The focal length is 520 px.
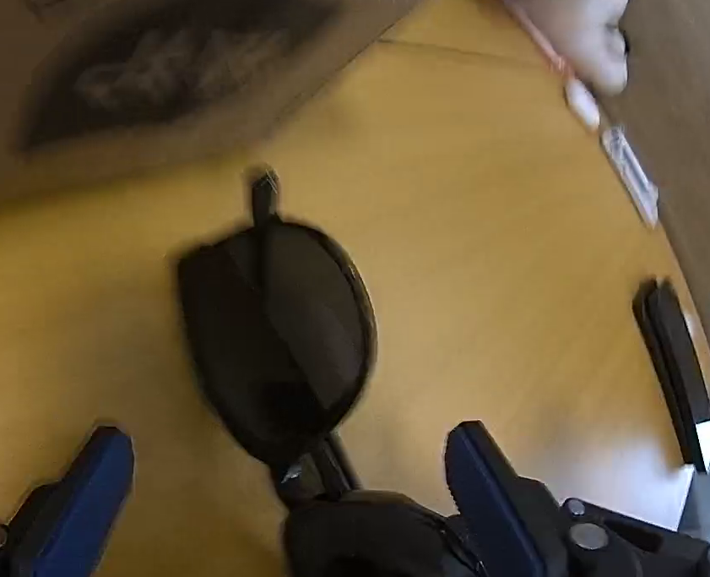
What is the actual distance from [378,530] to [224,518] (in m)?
0.040

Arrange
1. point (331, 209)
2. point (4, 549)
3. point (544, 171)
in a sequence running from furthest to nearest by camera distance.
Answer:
1. point (544, 171)
2. point (331, 209)
3. point (4, 549)

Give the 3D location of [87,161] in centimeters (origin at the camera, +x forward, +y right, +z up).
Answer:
(11.5, -6.6, 3.2)

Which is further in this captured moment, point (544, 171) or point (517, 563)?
point (544, 171)

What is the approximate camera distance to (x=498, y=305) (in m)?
0.237

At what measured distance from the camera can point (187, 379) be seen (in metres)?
0.131

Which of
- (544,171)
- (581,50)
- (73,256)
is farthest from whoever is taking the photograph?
(581,50)

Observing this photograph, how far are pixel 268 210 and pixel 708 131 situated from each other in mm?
599

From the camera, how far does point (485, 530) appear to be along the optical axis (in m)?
0.087

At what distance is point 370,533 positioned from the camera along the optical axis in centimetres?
11.3

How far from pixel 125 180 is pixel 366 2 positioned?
85 millimetres

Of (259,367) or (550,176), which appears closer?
(259,367)

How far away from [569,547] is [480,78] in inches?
12.89

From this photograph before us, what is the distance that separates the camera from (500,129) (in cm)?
31.8

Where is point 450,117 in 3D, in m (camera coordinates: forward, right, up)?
(0.278, 0.055, 0.095)

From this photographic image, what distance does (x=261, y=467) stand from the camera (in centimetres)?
13.4

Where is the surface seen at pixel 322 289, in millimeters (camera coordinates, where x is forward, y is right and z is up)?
(122, -8, 0)

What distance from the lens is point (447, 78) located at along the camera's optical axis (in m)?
0.298

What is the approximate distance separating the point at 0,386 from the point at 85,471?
0.038m

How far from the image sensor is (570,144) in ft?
1.336

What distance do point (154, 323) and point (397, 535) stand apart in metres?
0.082

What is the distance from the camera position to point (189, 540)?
0.375 feet

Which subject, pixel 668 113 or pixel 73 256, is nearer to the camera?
pixel 73 256
